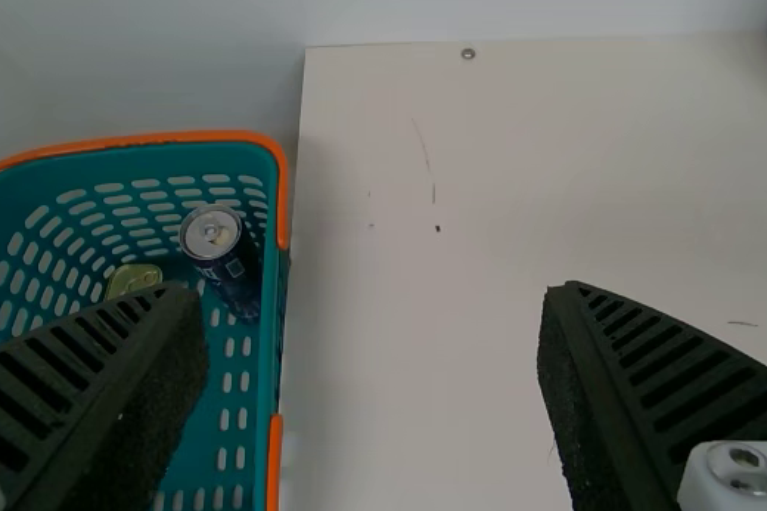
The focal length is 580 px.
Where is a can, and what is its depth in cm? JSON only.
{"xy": [216, 239], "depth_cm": 49.6}
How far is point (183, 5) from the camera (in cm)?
55.9
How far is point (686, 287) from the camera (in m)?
0.474
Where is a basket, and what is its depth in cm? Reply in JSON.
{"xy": [36, 232], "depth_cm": 52.5}
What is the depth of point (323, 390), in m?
0.445
